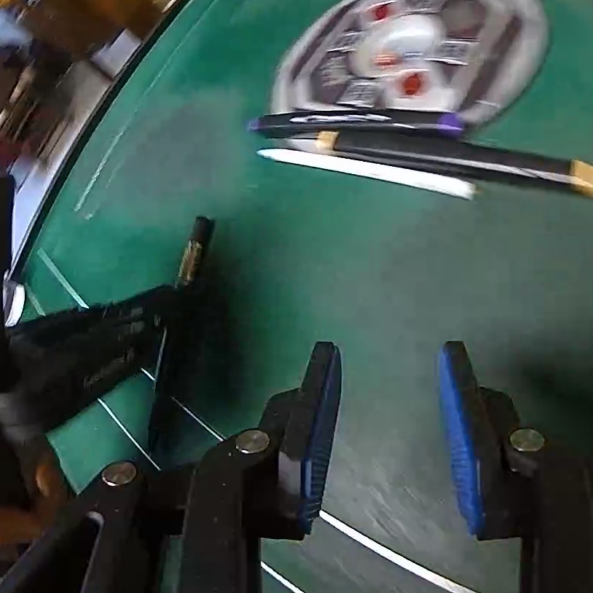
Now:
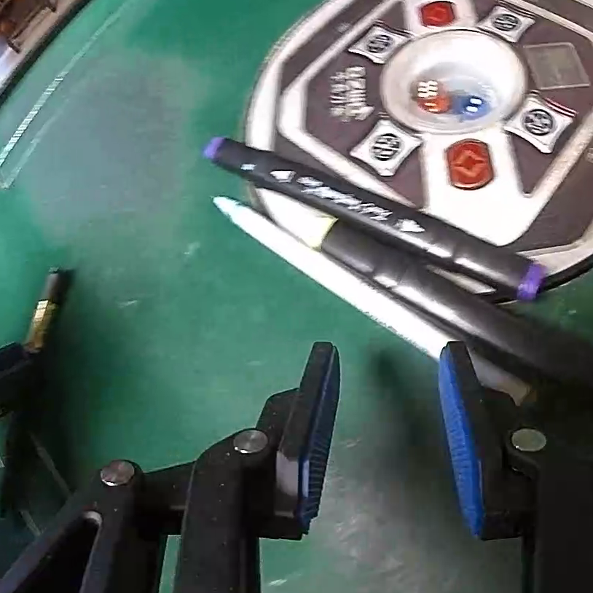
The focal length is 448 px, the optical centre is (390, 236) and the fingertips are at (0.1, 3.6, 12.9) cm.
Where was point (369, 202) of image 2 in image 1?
[356, 114]
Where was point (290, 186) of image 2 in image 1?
[307, 125]
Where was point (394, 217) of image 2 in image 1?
[372, 118]
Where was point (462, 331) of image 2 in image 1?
[423, 160]
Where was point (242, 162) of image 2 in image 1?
[274, 124]
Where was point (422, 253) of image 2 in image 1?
[392, 129]
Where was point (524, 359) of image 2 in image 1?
[462, 165]
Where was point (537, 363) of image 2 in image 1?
[471, 166]
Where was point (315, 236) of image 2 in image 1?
[327, 145]
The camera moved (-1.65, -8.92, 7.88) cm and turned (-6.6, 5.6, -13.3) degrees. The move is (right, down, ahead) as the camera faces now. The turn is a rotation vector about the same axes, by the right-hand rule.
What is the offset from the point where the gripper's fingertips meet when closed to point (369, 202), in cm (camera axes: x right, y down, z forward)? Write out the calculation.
Match in image 1: (356, 114)
Lens distortion: small
Without the rotation = (356, 114) rotated by (6.6, -5.6, 13.3) degrees = (346, 45)
Shift in y = 45 - 202 = -157 px
Pixels from centre = 45 - 236 = -191 px
Depth = (focal length × move down - pixels from centre × move ahead) / shift = (448 × (-8.92) - (-191) × 7.88) / (-157) = (-3996.16 - (-1505.08)) / (-157) = -2491.08 / (-157) = 15.9 cm
Right of the camera = (x - centre x) × depth / focal length = (369 - 390) × 15.9 / 448 = -0.7 cm
Down from the camera = (y - centre y) × depth / focal length = (202 - 236) × 15.9 / 448 = -1.2 cm
Offset = (right, down, depth) - fingertips = (-0.7, -1.2, 15.9) - (0.1, 3.6, 12.9) = (-0.8, -4.8, 3.0) cm
If I closed now, would that point be between the fingertips? no
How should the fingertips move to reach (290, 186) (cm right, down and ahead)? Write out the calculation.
Match in image 1: (307, 125)
Lens distortion: small
Without the rotation = (307, 125) rotated by (6.6, -5.6, 13.3) degrees = (293, 43)
Shift in y = 43 - 186 = -143 px
Pixels from centre = 43 - 236 = -193 px
Depth = (focal length × move down - pixels from centre × move ahead) / shift = (448 × (-8.92) - (-193) × 7.88) / (-143) = (-3996.16 - (-1520.84)) / (-143) = -2475.32 / (-143) = 17.3 cm
Right of the camera = (x - centre x) × depth / focal length = (290 - 390) × 17.3 / 448 = -3.9 cm
Down from the camera = (y - centre y) × depth / focal length = (186 - 236) × 17.3 / 448 = -1.9 cm
Offset = (right, down, depth) - fingertips = (-3.9, -1.9, 17.3) - (0.1, 3.6, 12.9) = (-4.0, -5.5, 4.4) cm
If I closed now, would that point be between the fingertips? no
